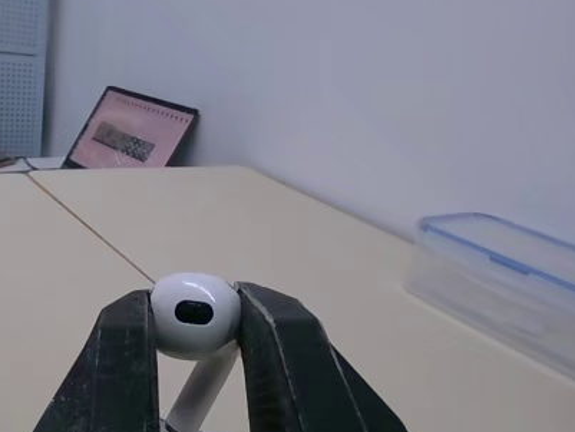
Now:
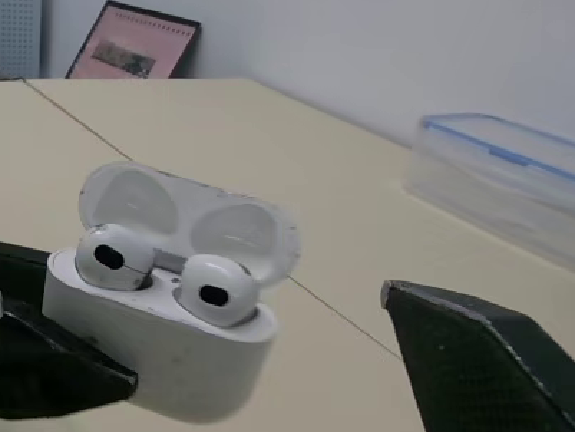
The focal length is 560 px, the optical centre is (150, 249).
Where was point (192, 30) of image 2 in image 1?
[190, 117]
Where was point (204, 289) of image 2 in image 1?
moved
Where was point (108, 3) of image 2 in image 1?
[109, 88]
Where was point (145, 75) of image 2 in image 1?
[144, 158]
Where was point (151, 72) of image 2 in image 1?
[150, 155]
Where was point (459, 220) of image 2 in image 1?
[462, 325]
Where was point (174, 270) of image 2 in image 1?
moved
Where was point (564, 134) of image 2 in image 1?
[561, 235]
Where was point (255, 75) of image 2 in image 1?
[253, 162]
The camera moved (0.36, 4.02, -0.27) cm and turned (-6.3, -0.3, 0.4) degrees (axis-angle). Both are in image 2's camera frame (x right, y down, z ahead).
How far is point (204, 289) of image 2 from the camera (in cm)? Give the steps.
Same point in image 1: it moved, so can't triangulate
Depth by eye ≈ 11.3 cm
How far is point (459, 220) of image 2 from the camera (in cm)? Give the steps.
Same point in image 1: (462, 325)
Lens distortion: small
Corrected for the turn = (462, 325) rotated by (6.3, 0.3, -0.4) degrees = (463, 261)
Shift in y = 261 − 220 = 41 px
Pixels from centre = 261 − 249 = 12 px
Depth = (focal length × move down − pixels from centre × move ahead) ÷ shift = (560 × 4.02 − 12 × (-0.27)) ÷ 41 = (2251.2 − (-3.24)) ÷ 41 = 2254.44 ÷ 41 = 55.0 cm
